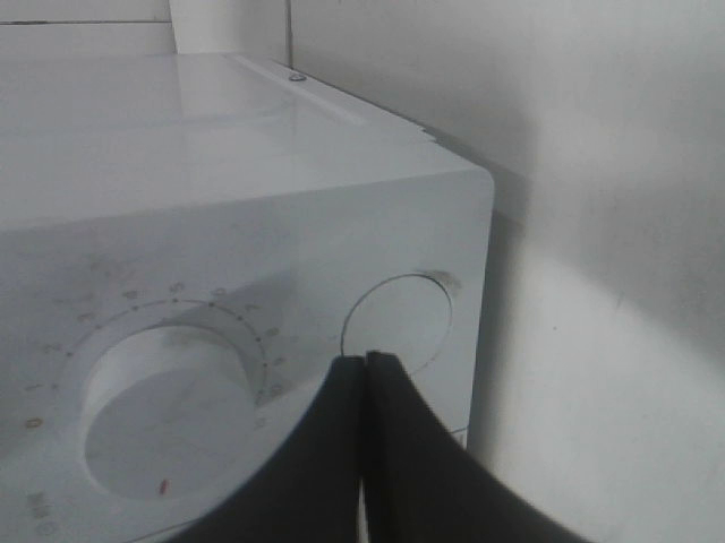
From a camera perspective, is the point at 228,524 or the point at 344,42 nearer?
the point at 228,524

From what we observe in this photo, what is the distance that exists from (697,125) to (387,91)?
0.145m

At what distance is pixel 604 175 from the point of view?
0.430ft

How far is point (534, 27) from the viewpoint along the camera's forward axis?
0.147 meters

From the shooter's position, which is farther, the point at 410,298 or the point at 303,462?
the point at 410,298

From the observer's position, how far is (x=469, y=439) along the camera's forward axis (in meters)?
0.212

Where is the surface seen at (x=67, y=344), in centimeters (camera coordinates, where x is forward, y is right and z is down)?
(12.7, -6.5, 2.1)

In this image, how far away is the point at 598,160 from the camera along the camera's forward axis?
132 millimetres

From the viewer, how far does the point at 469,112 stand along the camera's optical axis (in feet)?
0.598

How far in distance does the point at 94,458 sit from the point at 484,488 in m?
0.094

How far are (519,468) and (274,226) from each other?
4.52 inches

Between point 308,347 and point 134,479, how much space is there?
0.051 m

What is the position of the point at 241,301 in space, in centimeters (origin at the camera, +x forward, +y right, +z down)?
(14.1, -3.0, 1.3)

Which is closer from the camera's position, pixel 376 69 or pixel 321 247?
pixel 321 247

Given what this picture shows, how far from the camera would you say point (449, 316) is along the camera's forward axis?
0.567 ft

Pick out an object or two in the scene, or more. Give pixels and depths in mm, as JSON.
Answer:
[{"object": "round button", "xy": [397, 324], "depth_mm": 165}]

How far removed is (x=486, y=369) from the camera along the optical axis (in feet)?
0.644

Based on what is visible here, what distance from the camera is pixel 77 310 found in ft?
0.412
